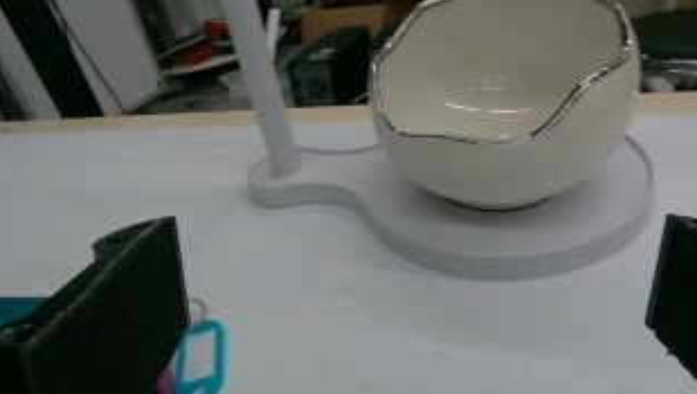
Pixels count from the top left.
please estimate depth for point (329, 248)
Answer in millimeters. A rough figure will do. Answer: Roughly 283 millimeters.
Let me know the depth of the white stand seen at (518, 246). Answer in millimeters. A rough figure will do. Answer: I'd estimate 234 millimeters.
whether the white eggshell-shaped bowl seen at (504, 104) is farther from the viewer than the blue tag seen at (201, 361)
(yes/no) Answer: Yes
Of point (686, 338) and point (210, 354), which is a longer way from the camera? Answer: Point (210, 354), it's more distant.
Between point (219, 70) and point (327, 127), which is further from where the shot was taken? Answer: My answer is point (219, 70).
